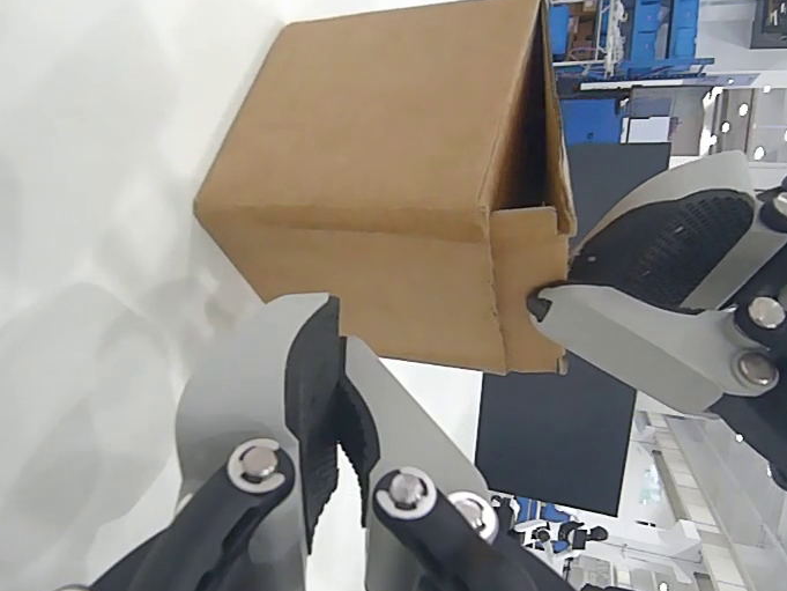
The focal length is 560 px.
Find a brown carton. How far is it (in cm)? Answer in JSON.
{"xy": [390, 168], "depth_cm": 15.0}
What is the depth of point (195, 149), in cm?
15.8
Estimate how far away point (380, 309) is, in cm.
18.5
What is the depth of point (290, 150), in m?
0.162
